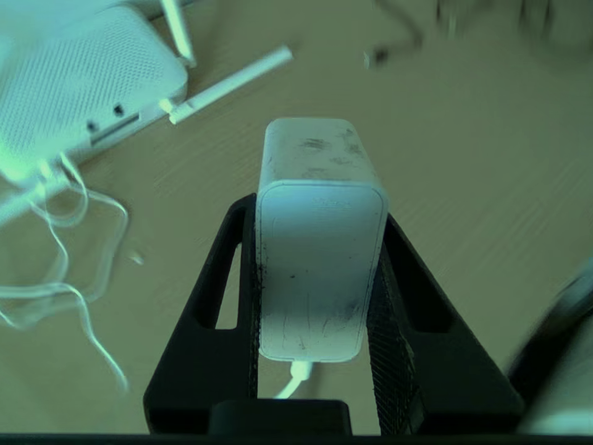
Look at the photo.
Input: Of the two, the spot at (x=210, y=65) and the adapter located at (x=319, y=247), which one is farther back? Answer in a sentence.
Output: It's the spot at (x=210, y=65).
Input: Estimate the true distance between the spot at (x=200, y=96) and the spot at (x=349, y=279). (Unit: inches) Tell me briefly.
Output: Roughly 16 inches in a straight line.
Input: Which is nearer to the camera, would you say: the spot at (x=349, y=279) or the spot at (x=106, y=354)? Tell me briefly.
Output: Closer: the spot at (x=349, y=279)
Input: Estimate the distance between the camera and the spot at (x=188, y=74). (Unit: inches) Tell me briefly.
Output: Close to 19 inches.
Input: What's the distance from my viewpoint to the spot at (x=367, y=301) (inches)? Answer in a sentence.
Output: The camera is 4 inches from the spot at (x=367, y=301).
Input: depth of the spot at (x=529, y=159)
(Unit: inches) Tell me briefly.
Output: Maybe 22 inches.
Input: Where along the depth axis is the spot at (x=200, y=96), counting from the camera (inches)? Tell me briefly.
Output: 18 inches, roughly.
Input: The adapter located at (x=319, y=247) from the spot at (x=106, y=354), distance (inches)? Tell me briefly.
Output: Around 13 inches, point to point.
